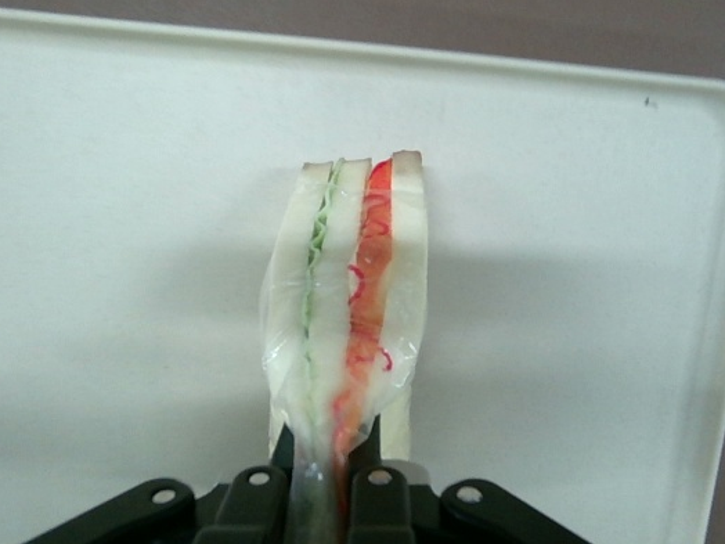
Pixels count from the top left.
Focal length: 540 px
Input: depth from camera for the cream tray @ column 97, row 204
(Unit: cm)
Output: around 21.8 cm
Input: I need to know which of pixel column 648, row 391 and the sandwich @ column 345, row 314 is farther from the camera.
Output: pixel column 648, row 391
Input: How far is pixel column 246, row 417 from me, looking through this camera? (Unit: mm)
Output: around 238 mm
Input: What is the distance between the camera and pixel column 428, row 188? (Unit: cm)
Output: around 22.5 cm
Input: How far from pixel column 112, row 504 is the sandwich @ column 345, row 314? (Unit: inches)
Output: around 2.6 in
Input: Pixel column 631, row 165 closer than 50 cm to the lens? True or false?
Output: true
